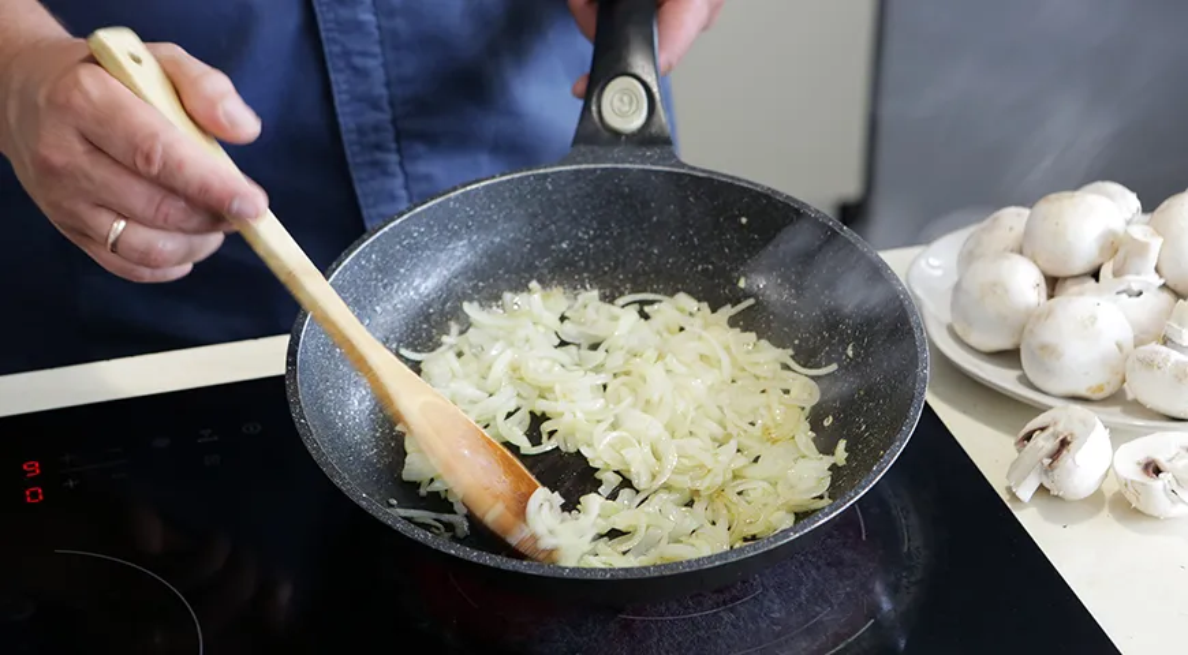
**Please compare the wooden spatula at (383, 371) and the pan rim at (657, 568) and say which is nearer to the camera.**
The pan rim

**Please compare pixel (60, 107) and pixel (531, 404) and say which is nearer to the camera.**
Pixel (60, 107)

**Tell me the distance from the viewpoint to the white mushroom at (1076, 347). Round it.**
30 inches

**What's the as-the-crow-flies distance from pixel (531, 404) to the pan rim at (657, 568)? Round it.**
8 inches

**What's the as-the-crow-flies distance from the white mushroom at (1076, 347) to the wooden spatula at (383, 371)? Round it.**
12 inches

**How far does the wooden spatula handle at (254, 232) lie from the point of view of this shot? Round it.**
28 inches

